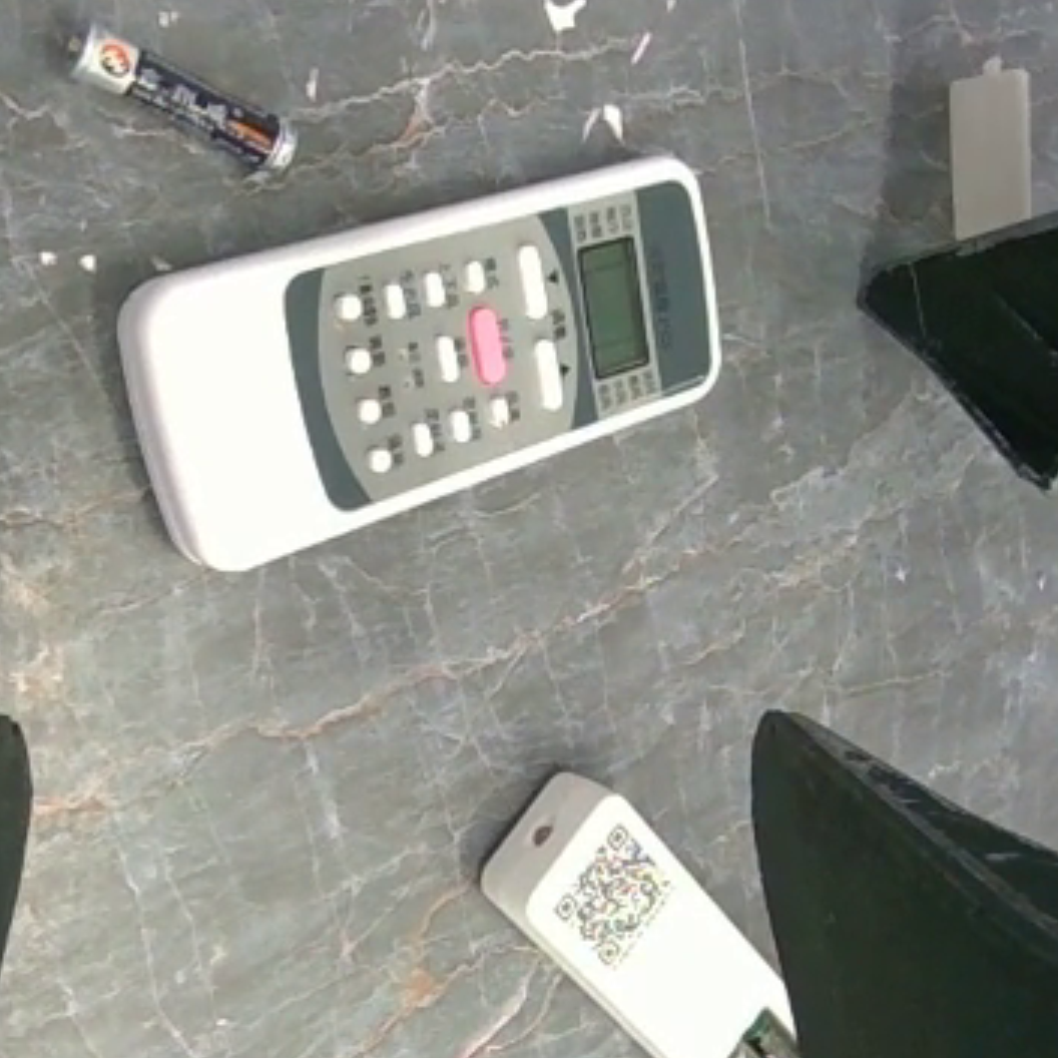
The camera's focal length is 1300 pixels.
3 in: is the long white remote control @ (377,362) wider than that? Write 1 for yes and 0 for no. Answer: 0
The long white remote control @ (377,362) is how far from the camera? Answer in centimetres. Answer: 24.3
